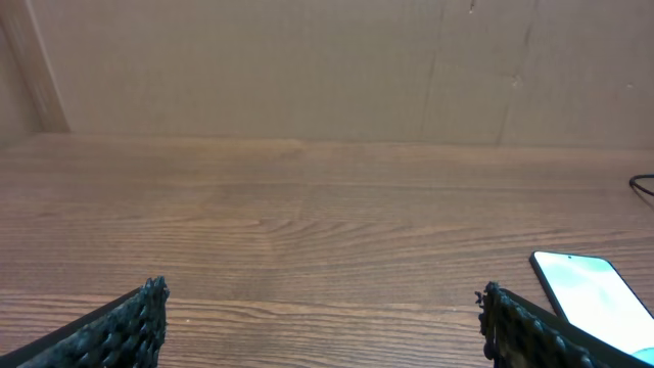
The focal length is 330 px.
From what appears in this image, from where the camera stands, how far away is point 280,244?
1.204ft

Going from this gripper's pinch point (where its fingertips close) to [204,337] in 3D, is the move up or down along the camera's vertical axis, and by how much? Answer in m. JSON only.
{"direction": "down", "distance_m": 0.091}

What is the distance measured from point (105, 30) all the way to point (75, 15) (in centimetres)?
4.8

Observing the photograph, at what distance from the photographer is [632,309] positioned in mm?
290

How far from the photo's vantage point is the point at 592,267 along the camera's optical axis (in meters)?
0.331

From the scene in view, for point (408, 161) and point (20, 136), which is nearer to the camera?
point (408, 161)

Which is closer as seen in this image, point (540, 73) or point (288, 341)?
point (288, 341)

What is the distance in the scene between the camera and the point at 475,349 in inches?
10.36

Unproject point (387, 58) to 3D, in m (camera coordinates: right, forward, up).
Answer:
(0.100, 0.554, 0.211)

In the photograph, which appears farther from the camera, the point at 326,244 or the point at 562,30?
the point at 562,30

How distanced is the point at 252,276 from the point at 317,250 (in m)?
0.073

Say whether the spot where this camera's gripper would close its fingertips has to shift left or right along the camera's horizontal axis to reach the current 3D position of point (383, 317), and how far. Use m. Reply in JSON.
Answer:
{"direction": "right", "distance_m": 0.049}

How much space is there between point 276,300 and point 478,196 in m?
0.312

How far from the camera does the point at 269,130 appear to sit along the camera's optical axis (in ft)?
2.033

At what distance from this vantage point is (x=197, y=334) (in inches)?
10.63

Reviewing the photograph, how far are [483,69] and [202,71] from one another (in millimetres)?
480

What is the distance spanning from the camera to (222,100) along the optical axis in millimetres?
594

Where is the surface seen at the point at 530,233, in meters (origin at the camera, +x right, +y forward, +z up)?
(0.241, 0.390, -0.058)

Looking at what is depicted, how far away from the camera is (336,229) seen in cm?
39.2

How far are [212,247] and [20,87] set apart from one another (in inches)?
21.32

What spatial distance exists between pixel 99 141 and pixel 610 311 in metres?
0.757

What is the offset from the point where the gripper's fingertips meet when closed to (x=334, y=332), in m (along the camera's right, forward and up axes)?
(0.007, 0.179, -0.089)

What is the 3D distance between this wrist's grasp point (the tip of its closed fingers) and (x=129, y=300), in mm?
50

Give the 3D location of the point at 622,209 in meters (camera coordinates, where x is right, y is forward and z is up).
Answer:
(0.394, 0.439, -0.032)

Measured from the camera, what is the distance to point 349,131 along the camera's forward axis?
0.616 m

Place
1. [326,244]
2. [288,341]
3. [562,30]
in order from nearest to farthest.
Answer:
1. [288,341]
2. [326,244]
3. [562,30]

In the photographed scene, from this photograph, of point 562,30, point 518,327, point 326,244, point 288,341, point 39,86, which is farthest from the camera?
point 39,86
